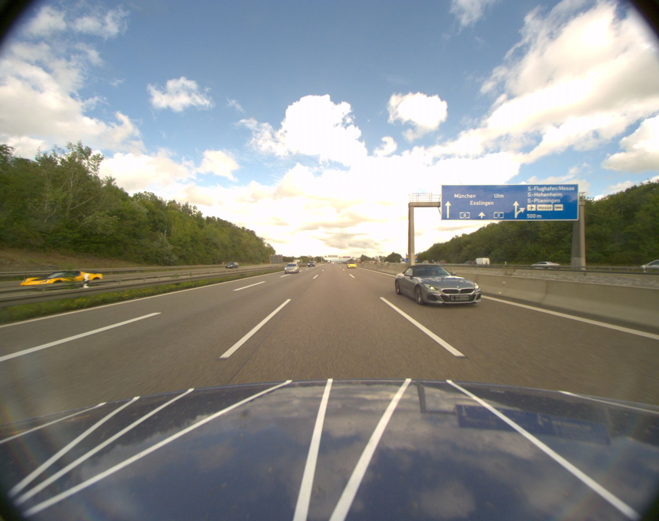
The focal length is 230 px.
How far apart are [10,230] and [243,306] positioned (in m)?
31.4

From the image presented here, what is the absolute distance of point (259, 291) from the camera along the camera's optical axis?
13428 millimetres

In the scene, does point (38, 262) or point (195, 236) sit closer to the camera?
point (38, 262)

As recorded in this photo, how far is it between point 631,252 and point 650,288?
5217 cm

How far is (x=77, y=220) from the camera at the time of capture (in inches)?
1062

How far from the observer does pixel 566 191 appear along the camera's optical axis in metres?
25.5

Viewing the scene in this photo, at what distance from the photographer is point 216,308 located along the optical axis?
8.89 meters

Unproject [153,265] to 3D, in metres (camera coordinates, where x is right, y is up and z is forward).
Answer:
(-29.54, -0.49, 38.67)

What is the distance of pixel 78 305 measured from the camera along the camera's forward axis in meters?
8.65

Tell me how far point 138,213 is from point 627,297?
168 feet

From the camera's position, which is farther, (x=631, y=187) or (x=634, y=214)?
(x=631, y=187)

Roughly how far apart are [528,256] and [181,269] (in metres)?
79.7

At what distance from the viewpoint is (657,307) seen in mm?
4735

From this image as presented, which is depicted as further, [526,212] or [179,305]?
[526,212]

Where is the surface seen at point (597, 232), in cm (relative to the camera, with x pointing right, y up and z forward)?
(5181, 603, 4500)

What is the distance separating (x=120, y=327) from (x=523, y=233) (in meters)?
86.9

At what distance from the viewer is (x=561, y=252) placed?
5056 centimetres

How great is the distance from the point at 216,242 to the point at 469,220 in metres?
62.7

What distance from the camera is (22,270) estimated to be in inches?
815

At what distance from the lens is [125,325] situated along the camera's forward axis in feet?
22.0

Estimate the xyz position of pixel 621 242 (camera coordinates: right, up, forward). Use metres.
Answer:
(51.17, 3.58, 40.75)

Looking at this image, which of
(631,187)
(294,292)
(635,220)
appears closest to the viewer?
(294,292)

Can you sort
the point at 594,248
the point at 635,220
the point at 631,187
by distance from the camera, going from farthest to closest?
1. the point at 631,187
2. the point at 594,248
3. the point at 635,220
